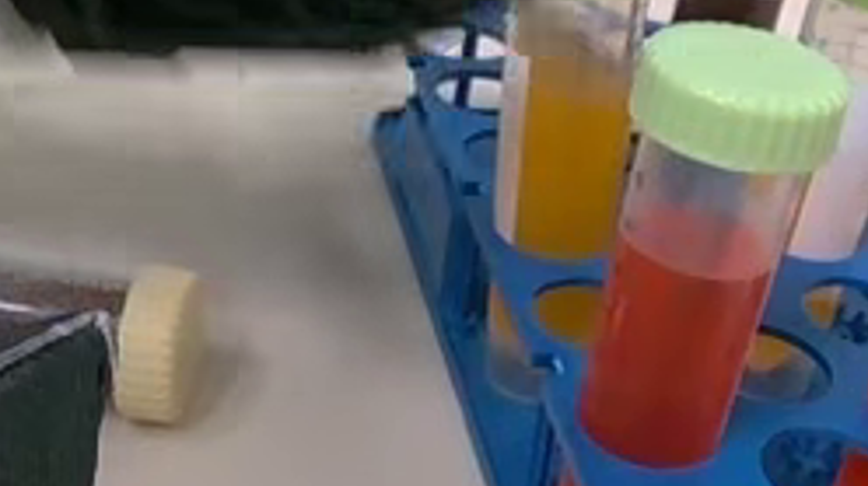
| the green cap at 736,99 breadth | 3.0 cm |
